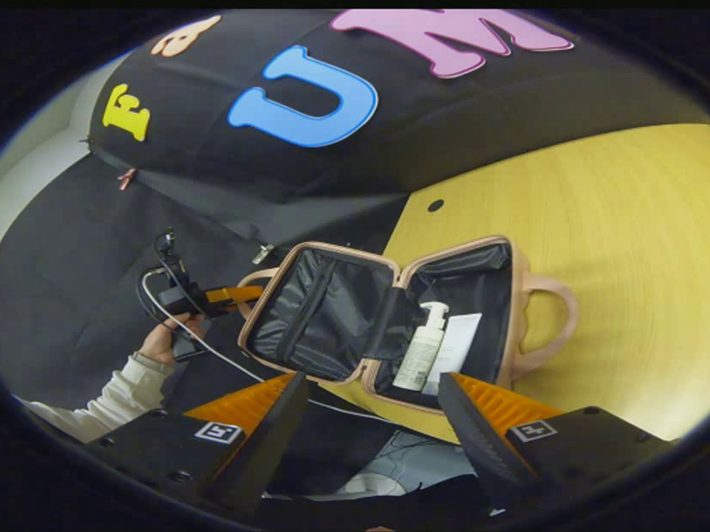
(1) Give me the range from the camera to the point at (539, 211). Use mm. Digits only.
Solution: 371
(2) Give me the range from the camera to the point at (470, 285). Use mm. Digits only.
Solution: 376
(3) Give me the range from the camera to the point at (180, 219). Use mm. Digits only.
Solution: 656
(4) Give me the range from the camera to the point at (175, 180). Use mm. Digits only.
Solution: 589
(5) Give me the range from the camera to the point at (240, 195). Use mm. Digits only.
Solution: 672
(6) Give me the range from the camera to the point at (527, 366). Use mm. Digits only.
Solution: 239
